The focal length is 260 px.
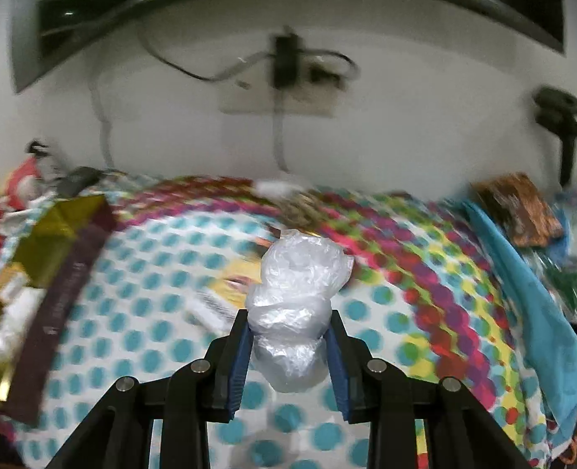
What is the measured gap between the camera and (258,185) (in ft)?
1.12

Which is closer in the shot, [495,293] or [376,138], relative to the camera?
[495,293]

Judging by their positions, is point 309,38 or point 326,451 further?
point 309,38

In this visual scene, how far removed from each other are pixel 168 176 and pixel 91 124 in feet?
0.80

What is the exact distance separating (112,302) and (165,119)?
308 millimetres

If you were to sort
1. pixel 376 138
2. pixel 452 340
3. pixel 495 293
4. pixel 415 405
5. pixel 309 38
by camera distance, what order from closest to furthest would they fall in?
pixel 415 405 → pixel 452 340 → pixel 495 293 → pixel 309 38 → pixel 376 138

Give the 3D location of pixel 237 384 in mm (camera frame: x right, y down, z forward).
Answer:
(-18, 52, 77)

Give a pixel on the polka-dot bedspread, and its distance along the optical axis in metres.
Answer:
(143,302), 0.233 metres

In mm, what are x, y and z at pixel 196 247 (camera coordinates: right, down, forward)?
(-110, 15, 294)

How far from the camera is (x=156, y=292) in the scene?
244 millimetres

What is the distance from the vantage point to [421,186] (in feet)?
1.17

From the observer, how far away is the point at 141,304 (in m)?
0.23

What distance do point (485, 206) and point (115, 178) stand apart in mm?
672

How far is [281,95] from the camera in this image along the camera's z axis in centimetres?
31.5

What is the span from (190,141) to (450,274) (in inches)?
17.05

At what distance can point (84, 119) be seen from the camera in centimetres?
38.7

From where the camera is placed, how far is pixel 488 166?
0.987 ft

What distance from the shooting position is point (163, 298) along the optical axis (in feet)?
0.78
